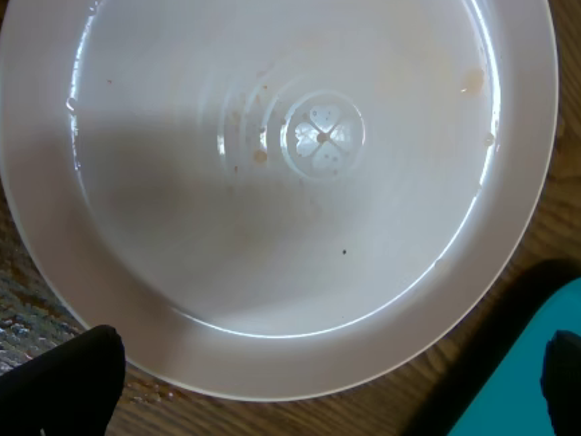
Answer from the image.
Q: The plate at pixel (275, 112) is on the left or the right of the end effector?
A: Left.
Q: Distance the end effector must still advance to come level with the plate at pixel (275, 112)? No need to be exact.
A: ~0.08m.
